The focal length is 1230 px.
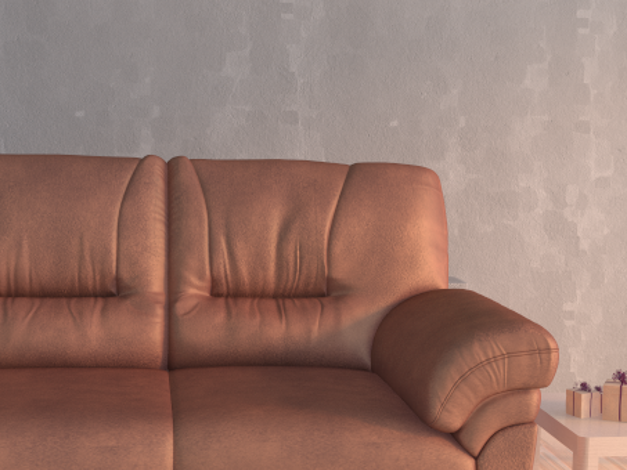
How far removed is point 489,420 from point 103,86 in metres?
2.07

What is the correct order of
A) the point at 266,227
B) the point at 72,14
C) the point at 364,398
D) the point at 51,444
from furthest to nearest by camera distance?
the point at 72,14, the point at 266,227, the point at 364,398, the point at 51,444

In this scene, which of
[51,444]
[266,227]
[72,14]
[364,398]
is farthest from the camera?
[72,14]

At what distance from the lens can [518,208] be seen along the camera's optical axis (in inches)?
171

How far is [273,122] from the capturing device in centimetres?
420

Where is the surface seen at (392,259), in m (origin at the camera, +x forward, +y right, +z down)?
(3.23, 0.21, 0.06)

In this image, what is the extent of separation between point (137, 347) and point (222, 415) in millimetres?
539

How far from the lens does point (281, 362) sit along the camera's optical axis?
10.2 feet

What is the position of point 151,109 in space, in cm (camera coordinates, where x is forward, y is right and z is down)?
(414, -53, -41)

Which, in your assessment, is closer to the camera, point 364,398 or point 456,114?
point 364,398

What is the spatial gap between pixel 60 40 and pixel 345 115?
3.17ft

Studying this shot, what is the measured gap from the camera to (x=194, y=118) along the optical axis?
4162 mm

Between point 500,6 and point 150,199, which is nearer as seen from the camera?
point 150,199

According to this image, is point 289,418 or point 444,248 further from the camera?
point 444,248

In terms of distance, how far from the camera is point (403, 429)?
2.58 meters

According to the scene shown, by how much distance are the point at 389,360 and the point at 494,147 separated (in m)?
1.56

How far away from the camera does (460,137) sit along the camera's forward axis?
169 inches

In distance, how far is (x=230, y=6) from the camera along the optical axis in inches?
163

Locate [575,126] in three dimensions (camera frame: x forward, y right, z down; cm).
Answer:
(434, 94, -39)

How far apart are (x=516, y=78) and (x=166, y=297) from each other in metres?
1.74

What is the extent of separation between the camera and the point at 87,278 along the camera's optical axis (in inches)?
123

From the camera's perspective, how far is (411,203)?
3.29m

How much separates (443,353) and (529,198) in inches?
73.5
